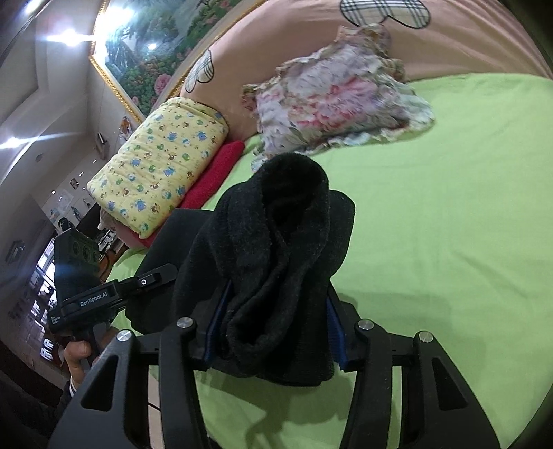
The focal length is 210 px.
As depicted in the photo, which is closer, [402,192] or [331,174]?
[402,192]

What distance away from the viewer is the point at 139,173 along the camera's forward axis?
553mm

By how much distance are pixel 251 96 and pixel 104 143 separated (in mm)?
2410

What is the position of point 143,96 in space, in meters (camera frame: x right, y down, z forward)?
(-0.866, -0.871, 1.012)

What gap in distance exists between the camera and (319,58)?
354 millimetres

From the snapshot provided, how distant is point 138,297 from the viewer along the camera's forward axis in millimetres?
189

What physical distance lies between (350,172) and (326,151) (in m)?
0.111

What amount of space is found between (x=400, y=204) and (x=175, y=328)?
269 mm

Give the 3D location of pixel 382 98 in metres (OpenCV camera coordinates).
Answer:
(0.208, -0.248, 0.316)

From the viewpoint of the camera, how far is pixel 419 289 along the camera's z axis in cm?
15.9

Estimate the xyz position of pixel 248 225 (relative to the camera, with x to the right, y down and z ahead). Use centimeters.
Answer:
(-1.3, -0.1, 10.7)

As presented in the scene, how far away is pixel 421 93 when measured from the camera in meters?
0.301

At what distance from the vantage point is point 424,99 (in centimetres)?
29.3

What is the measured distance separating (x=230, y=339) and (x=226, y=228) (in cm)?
5.9

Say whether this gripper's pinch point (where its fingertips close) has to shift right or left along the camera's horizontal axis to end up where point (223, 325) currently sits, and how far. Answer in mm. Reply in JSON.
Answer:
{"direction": "left", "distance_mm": 25}

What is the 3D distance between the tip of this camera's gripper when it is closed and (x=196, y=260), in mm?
56

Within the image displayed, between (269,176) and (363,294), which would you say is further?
(363,294)

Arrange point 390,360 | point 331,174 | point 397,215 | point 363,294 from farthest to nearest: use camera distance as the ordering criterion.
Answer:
point 331,174, point 397,215, point 363,294, point 390,360

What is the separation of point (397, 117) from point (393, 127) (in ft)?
0.072

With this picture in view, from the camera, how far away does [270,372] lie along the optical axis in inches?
3.79

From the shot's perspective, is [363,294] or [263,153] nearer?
[363,294]

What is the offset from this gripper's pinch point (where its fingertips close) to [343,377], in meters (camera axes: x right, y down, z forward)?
(0.060, 0.096, 0.018)

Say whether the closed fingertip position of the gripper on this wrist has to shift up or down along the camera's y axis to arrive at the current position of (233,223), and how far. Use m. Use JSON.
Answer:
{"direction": "up", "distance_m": 0.039}

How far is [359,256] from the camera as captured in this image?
0.759 feet

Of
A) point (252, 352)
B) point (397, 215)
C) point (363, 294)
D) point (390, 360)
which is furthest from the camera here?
point (397, 215)

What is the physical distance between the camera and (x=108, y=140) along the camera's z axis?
1757 mm

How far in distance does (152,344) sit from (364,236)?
24.2 centimetres
